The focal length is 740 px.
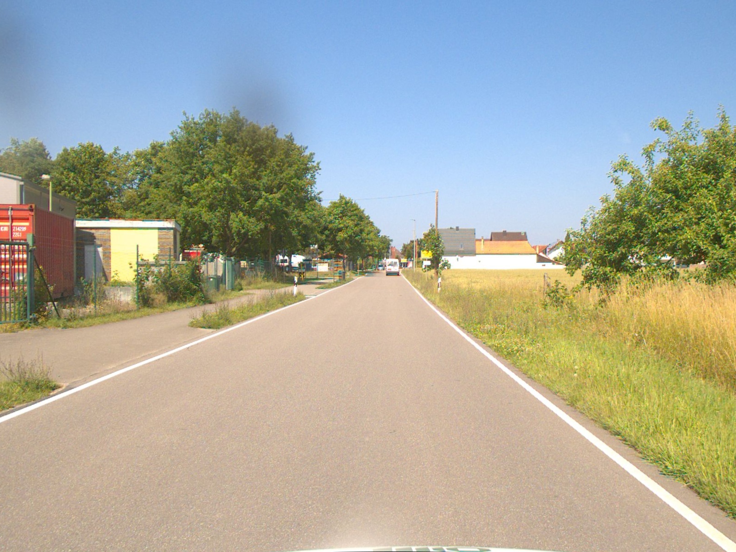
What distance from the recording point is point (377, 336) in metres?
17.0

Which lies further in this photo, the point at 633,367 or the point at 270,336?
the point at 270,336

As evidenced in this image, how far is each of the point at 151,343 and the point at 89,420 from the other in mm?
7643

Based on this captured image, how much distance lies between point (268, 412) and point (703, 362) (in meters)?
6.45

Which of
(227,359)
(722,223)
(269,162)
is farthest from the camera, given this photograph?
(269,162)

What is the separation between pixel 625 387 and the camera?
8.61 metres

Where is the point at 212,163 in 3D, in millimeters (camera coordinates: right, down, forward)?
(-12342, -8488, 59237)

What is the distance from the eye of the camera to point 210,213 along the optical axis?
185ft

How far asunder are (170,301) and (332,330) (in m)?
11.1

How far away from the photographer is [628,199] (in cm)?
1820

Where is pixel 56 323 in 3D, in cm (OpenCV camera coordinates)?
(-759, 111, 1836)

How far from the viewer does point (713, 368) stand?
33.3 ft

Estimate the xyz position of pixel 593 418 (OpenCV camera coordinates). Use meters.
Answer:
(2.36, 1.42, 7.73)

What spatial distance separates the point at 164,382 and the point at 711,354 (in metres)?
7.59

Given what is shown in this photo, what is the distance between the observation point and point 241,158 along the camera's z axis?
56026 millimetres

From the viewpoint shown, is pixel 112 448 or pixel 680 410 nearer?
pixel 112 448

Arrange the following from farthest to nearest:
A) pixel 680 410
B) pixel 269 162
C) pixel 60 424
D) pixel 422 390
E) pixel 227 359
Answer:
pixel 269 162 → pixel 227 359 → pixel 422 390 → pixel 60 424 → pixel 680 410

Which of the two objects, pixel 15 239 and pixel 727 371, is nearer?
pixel 727 371

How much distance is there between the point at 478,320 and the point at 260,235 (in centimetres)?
4514

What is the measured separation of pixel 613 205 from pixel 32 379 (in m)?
14.1

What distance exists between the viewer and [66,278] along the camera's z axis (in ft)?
81.9

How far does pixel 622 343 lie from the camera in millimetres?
13459

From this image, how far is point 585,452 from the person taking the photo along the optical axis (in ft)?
21.0
